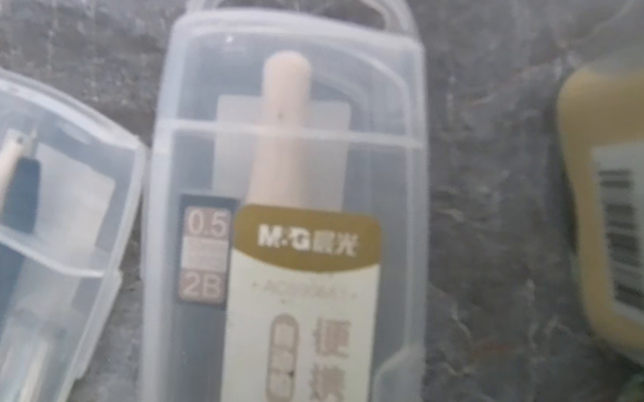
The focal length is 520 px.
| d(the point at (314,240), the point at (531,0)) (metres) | 0.054 |
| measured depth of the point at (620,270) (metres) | 0.079 |
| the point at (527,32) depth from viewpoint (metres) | 0.094 |
